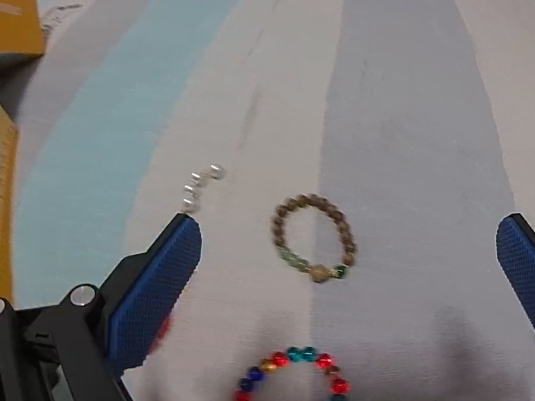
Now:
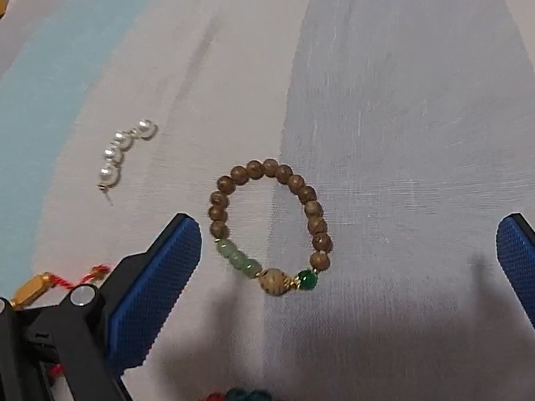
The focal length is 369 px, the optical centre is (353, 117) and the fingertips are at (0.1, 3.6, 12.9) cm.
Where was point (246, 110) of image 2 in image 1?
[292, 159]
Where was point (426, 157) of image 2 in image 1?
[419, 192]
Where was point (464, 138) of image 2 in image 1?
[446, 180]
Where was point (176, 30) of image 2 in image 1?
[227, 93]
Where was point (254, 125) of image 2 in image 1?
[299, 170]
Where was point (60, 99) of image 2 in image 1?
[131, 143]
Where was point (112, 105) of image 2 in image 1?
[181, 151]
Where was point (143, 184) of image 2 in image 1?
[217, 211]
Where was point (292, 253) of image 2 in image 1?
[330, 254]
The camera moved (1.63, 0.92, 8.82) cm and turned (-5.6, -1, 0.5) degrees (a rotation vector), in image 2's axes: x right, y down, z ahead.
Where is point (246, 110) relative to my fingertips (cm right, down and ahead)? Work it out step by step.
Match in image 1: (292, 159)
Lens distortion: small
Without the rotation = (292, 159) rotated by (5.6, 1, -0.5) degrees = (299, 123)
Parallax in x = 299 - 246 = 53 px
Pixels from centre = 299 - 353 = -54 px
Depth = (focal length * move right - pixels from centre * move ahead) / parallax = (369 * 1.63 - (-54) * 8.82) / 53 = (601.47 - (-476.28)) / 53 = 1077.75 / 53 = 20.3 cm
Right of the camera: about -6.1 cm
Down from the camera: about -0.4 cm
From the fingertips = (right, down, depth) - fingertips = (-6.1, -0.4, 20.3) - (0.1, 3.6, 12.9) = (-6.2, -4.0, 7.4) cm
Between the fingers? no
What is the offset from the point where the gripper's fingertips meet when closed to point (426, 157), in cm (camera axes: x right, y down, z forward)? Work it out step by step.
Match in image 1: (419, 192)
Lens distortion: small
Without the rotation = (419, 192) rotated by (5.6, 1, -0.5) degrees = (425, 155)
Parallax in y = 155 - 157 = -2 px, too small to triangulate
Depth: about 17.9 cm
Right of the camera = (x - centre x) * depth / focal length = (426 - 353) * 17.9 / 369 = 3.5 cm
Down from the camera = (y - centre y) * depth / focal length = (157 - 117) * 17.9 / 369 = 1.9 cm
From the fingertips = (right, down, depth) - fingertips = (3.5, 1.9, 17.9) - (0.1, 3.6, 12.9) = (3.4, -1.7, 5.0) cm
Between the fingers? no
